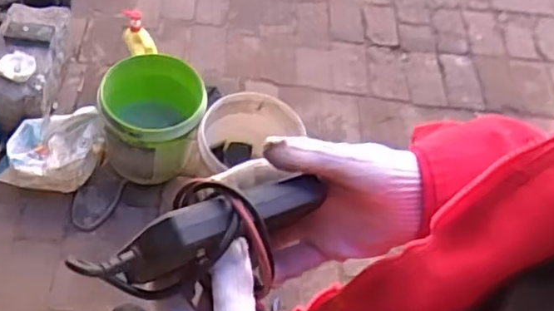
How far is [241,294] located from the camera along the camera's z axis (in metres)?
0.388

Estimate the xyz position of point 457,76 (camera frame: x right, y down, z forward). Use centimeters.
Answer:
(57.5, -26.2, 208.8)

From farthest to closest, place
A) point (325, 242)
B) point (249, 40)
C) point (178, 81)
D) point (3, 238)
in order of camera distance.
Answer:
point (249, 40), point (178, 81), point (3, 238), point (325, 242)

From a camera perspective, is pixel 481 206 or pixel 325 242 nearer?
pixel 481 206

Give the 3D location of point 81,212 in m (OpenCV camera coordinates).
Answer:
(-0.470, 0.139, 1.438)

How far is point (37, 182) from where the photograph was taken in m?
1.407

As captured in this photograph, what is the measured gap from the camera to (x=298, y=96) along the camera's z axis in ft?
6.156

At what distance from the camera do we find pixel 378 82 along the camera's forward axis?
201.7 cm

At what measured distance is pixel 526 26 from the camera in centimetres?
241.4

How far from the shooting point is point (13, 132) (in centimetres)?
139.1

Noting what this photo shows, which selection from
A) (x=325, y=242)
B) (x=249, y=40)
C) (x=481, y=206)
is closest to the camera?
(x=481, y=206)

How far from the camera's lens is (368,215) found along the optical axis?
472 mm

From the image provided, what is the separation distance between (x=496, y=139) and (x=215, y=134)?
43.55 inches

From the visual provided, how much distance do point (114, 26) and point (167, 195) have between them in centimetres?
58.1

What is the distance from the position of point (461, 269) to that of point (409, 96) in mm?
1701

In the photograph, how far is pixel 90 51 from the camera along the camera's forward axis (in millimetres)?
1700

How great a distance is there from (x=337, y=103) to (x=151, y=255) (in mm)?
1556

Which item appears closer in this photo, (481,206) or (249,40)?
(481,206)

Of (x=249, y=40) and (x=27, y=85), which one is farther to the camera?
(x=249, y=40)

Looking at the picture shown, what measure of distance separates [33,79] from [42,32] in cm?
12.8

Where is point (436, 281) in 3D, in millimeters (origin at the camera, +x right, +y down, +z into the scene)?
(90, 72, 385)

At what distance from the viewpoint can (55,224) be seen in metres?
1.429

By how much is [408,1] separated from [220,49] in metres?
0.853
